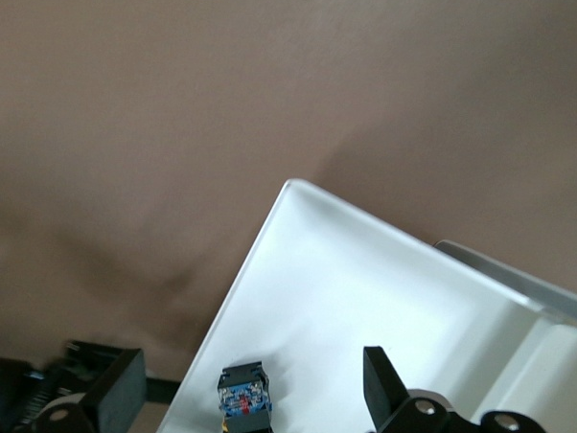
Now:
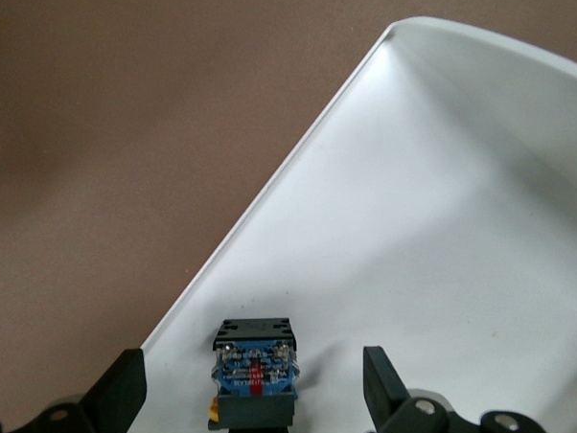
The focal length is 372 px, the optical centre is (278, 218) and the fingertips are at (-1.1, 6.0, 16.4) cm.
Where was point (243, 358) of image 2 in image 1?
[235, 396]
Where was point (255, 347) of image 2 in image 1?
[240, 388]
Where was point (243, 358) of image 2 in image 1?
[235, 396]
